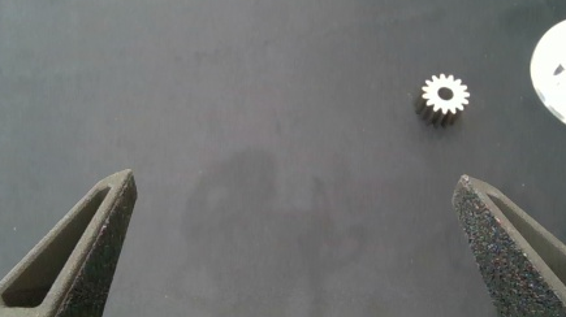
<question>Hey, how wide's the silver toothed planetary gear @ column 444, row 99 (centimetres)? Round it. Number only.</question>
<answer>4</answer>
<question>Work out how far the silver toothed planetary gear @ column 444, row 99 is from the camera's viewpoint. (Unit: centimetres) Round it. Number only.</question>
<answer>40</answer>
